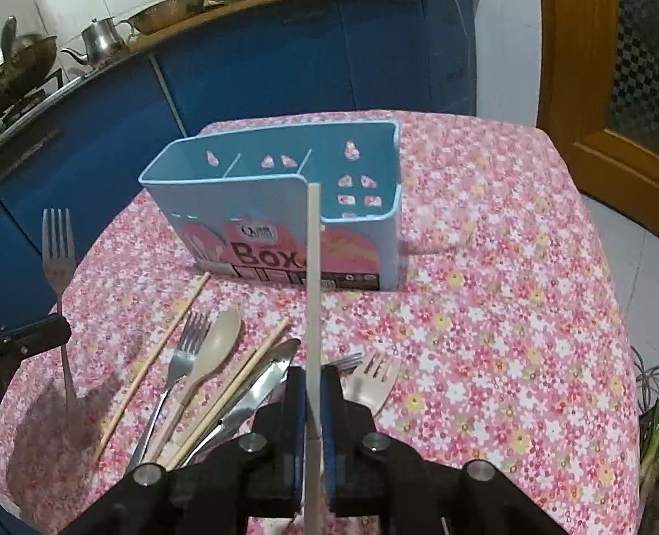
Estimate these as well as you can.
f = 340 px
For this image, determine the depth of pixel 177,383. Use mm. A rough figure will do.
223

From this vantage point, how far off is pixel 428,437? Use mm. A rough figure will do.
173

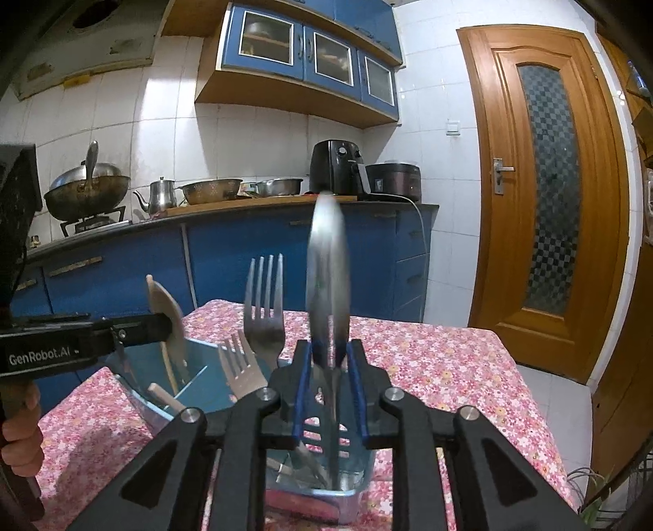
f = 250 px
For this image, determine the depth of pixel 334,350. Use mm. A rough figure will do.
117

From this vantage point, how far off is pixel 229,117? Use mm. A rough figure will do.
906

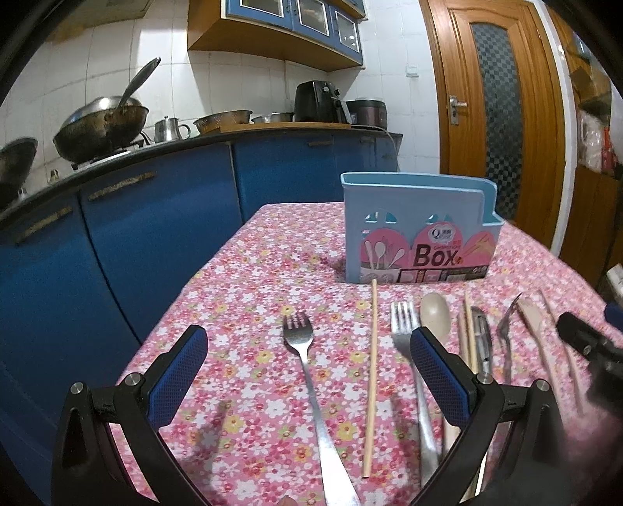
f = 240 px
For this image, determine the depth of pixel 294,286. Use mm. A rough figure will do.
255

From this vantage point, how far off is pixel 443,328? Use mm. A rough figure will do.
169

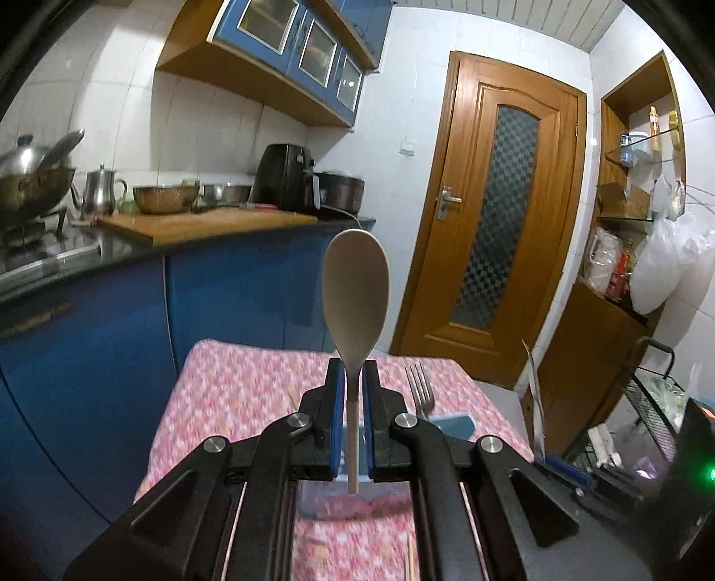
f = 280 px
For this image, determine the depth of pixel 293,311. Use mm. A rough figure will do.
993

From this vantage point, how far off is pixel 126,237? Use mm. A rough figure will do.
381

